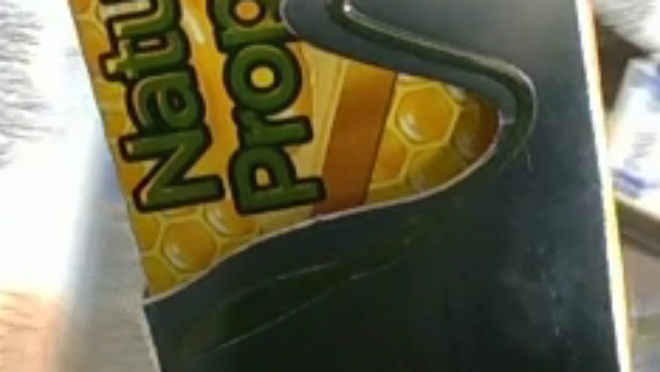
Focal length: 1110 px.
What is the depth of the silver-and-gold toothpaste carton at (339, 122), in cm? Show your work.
True size ≈ 4.5 cm
Opposite edges: (112, 147), (597, 95)
Size in pixels = √((597 − 112)² + (147 − 95)²) = 488 px
Distance = focal length × true size ÷ size in pixels = 1110 × 4.5 ÷ 488 = 10.2 cm
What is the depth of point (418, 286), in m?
0.11
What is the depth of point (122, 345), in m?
0.25
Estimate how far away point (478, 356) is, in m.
0.11
